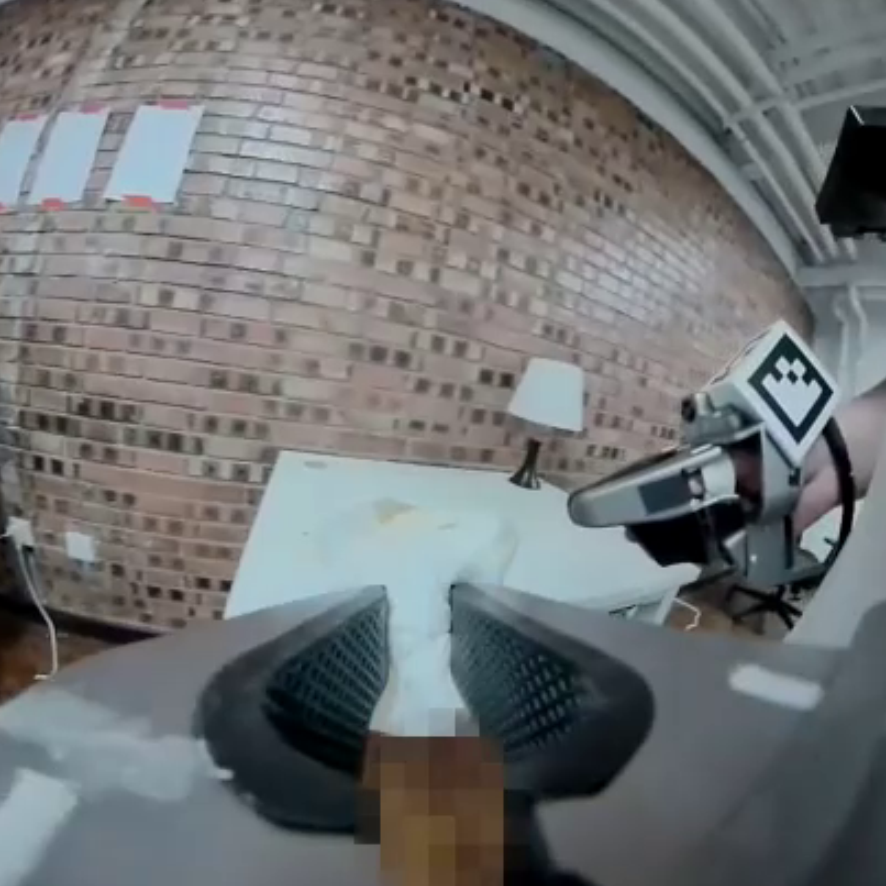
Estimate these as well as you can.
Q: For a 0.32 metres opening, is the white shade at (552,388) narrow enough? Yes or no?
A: Yes
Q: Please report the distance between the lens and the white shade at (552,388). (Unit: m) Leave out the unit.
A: 0.835
